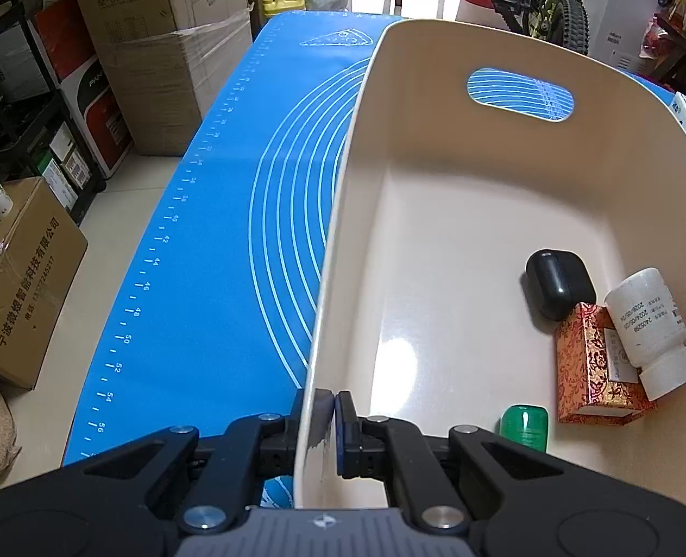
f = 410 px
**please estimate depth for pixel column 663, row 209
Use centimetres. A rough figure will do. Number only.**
20

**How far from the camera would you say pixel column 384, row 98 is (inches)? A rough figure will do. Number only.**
9

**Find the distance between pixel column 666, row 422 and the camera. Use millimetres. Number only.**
165

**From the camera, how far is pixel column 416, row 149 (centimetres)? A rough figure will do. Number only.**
29

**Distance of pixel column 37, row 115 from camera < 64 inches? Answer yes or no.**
yes

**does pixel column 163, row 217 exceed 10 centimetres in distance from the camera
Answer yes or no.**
yes

